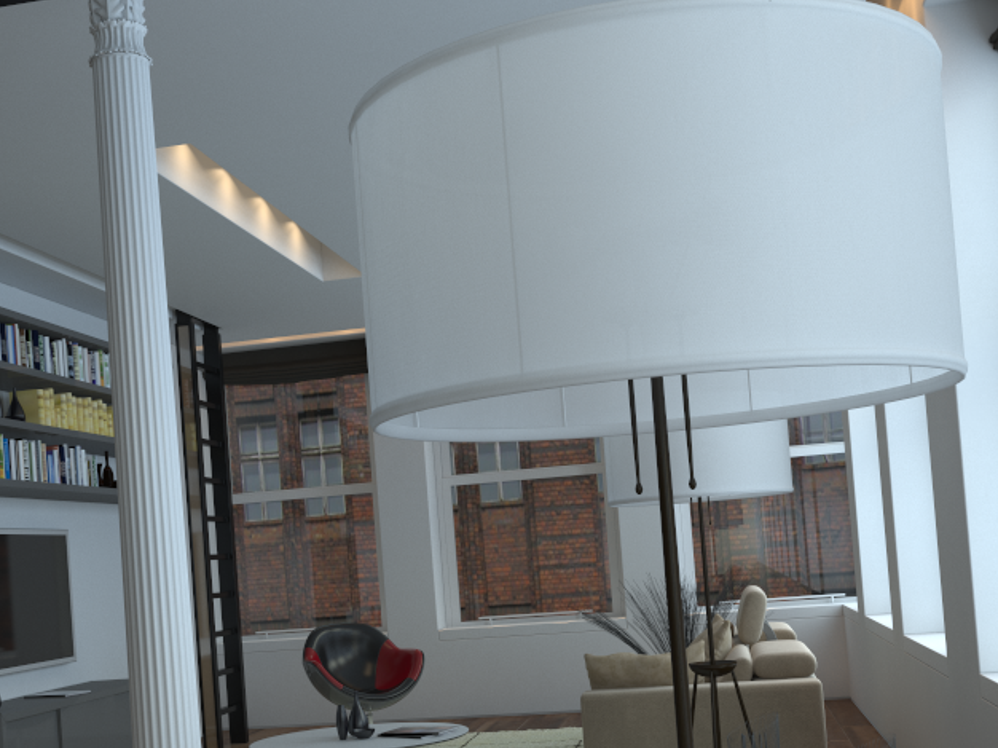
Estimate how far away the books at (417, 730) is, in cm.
653.3
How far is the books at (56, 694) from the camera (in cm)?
798.8
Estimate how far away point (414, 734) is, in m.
6.510
